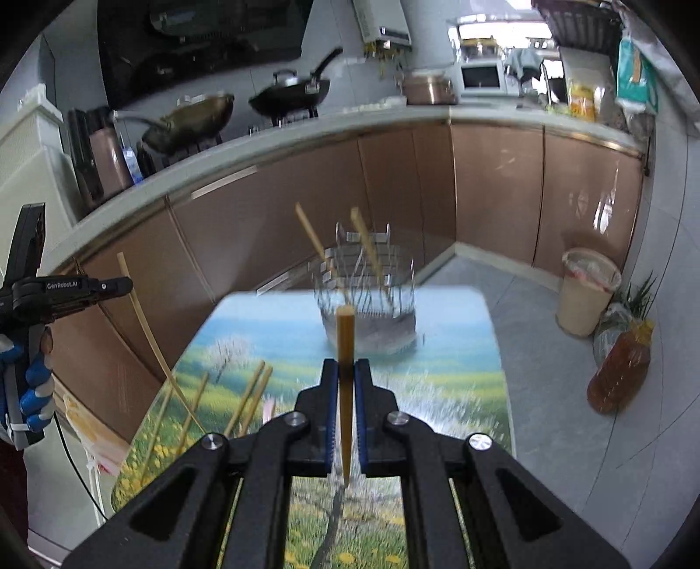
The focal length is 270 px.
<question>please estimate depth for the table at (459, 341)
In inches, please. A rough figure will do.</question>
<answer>About 15 inches from the camera.</answer>
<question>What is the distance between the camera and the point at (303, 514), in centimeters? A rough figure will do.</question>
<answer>It's 23 centimeters away.</answer>
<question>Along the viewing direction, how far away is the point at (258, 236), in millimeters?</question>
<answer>About 635 millimeters.</answer>
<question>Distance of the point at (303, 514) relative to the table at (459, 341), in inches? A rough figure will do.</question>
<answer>That's roughly 13 inches.</answer>
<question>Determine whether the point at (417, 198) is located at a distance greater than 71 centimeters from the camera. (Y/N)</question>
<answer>Y.</answer>
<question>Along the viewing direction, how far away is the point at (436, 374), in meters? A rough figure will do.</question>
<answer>Roughly 0.35 meters.</answer>
